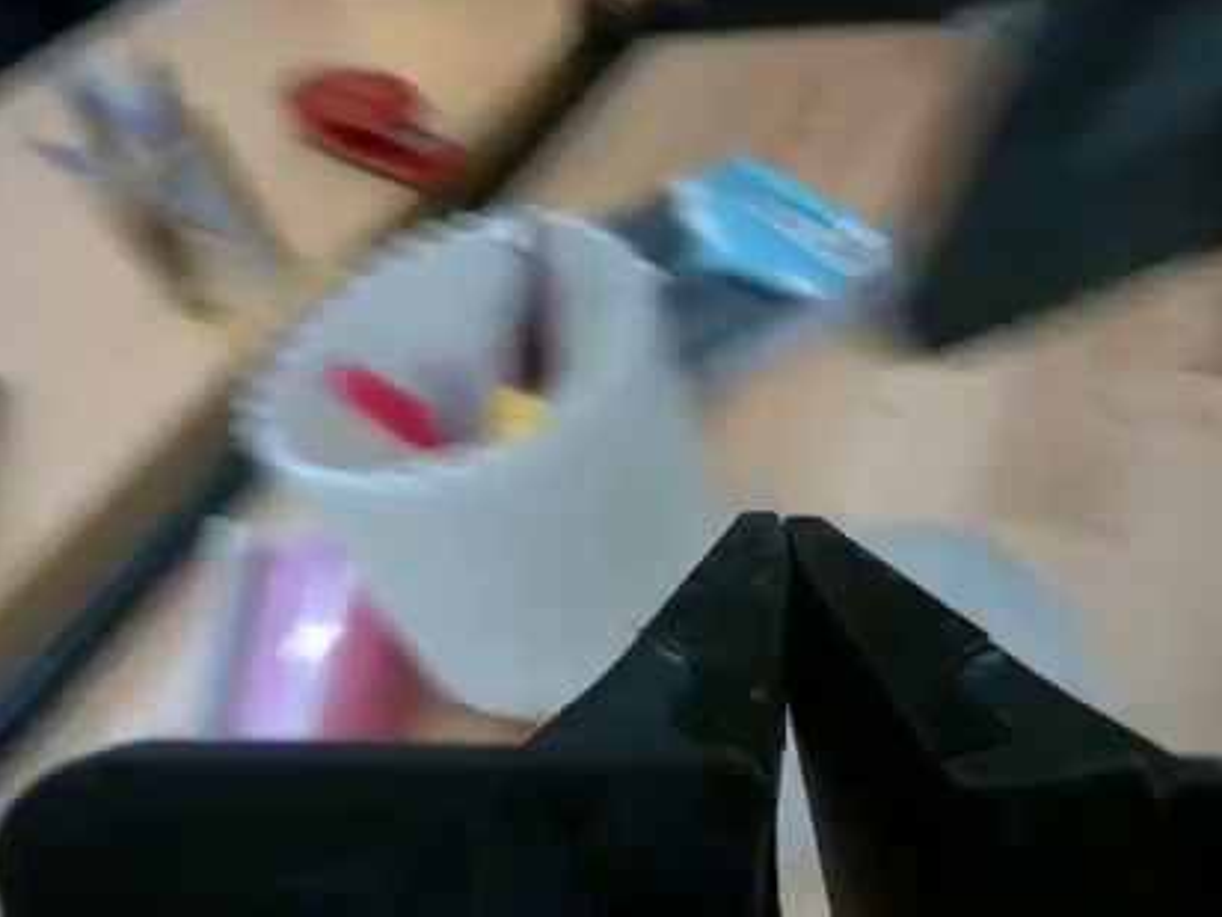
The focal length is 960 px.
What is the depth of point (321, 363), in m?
0.291
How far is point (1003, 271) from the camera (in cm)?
12.1
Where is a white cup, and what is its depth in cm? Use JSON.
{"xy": [526, 541], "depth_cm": 24.7}
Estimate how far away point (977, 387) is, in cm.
37.1
